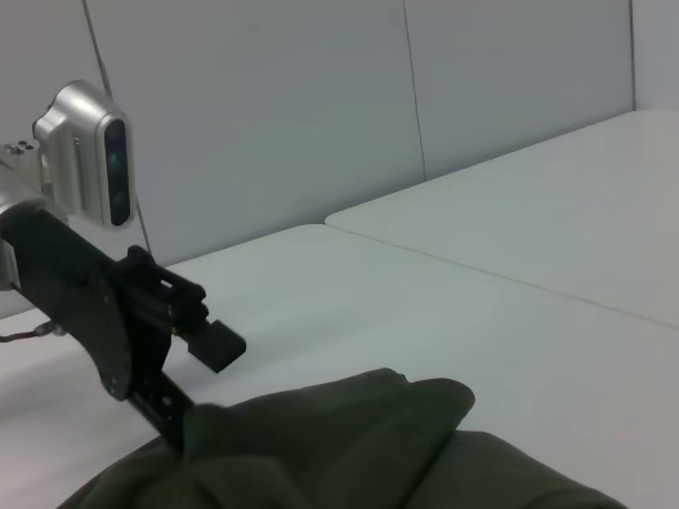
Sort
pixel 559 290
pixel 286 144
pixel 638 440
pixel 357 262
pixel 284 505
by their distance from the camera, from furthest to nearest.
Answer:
pixel 286 144, pixel 357 262, pixel 559 290, pixel 638 440, pixel 284 505

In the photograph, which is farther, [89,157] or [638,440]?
[89,157]

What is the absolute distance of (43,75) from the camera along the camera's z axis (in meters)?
0.786

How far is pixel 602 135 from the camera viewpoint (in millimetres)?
1120

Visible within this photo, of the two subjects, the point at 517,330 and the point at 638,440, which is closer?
the point at 638,440

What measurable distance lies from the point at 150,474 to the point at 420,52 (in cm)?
77.2

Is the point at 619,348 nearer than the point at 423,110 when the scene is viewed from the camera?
Yes

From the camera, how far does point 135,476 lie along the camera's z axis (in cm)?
37.3

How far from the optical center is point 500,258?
729 mm

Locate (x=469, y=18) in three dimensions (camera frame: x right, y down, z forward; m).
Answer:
(0.175, -0.317, 1.053)

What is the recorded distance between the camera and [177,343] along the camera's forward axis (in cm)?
66.9

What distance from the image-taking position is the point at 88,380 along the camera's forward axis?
628 mm

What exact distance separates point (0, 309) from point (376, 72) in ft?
1.721

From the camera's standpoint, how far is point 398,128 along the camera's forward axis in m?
1.030

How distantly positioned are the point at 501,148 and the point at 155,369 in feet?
2.600

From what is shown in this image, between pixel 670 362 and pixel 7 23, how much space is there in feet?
2.165

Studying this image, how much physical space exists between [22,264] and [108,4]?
426 millimetres

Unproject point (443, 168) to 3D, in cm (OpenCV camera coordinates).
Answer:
(14.5, -12.0, 108.5)

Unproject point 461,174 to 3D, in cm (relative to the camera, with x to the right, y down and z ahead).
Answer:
(16.7, -10.9, 106.2)

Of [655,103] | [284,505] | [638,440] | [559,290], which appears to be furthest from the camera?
[655,103]

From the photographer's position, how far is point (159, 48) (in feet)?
2.762

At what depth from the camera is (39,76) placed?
785 millimetres

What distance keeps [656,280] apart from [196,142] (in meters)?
0.512
